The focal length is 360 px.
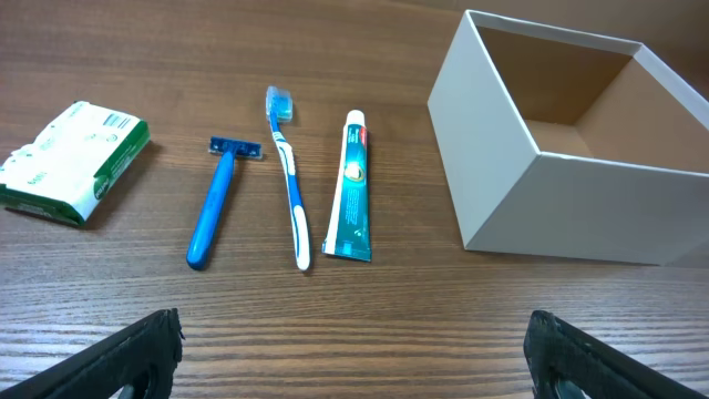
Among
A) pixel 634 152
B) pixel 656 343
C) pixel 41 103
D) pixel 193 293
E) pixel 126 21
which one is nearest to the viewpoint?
pixel 193 293

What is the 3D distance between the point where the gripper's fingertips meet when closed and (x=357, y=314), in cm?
14.1

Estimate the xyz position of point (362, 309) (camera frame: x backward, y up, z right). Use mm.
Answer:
(-233, -71, 5)

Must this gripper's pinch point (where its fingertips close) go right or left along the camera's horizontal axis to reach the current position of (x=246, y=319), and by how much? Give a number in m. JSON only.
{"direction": "left", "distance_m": 0.064}

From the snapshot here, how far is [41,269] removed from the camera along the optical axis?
211mm

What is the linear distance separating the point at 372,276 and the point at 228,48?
11.97 inches

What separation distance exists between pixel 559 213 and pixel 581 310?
0.255 feet

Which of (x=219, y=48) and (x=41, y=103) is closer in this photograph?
(x=41, y=103)

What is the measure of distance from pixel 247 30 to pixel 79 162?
26.6cm

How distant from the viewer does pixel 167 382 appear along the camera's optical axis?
89mm

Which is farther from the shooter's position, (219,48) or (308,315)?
(219,48)

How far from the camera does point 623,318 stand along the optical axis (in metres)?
0.267

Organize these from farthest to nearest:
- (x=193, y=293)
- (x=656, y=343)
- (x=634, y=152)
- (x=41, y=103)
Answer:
(x=634, y=152)
(x=41, y=103)
(x=656, y=343)
(x=193, y=293)

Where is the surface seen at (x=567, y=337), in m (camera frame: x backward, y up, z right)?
(-0.077, -0.030, 0.046)

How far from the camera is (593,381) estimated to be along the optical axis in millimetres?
69

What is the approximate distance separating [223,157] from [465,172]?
191 mm

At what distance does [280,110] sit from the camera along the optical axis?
0.330 meters

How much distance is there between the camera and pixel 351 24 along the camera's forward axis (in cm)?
48.1

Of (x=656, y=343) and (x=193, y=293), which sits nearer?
(x=193, y=293)

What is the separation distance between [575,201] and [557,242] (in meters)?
0.052

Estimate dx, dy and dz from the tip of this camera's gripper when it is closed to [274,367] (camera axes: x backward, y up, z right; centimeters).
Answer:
(-10.7, -6.1, -4.5)

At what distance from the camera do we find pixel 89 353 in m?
0.068

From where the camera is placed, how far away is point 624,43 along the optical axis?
1.124 feet

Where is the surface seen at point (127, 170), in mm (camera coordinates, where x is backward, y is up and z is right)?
(-267, 23, -170)

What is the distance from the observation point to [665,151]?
1.021 feet

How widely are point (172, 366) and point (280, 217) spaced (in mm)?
177

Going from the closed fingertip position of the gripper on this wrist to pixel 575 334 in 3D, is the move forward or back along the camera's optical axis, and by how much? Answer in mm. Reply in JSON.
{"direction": "back", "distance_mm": 19}
